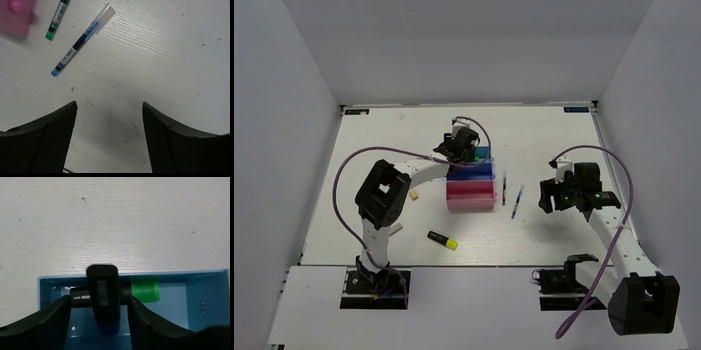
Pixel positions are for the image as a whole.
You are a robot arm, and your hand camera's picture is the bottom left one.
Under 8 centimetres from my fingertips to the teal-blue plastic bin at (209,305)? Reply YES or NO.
NO.
